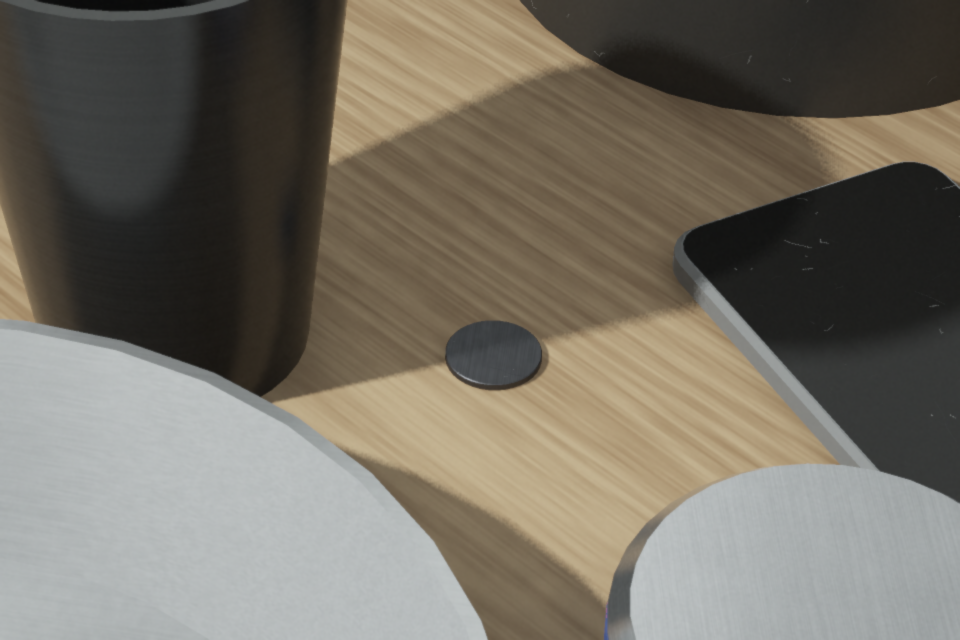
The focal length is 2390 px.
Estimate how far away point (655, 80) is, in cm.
61.6
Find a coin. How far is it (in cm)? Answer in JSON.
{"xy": [493, 355], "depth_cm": 53.6}
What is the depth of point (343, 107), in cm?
61.0
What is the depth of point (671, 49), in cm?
60.7
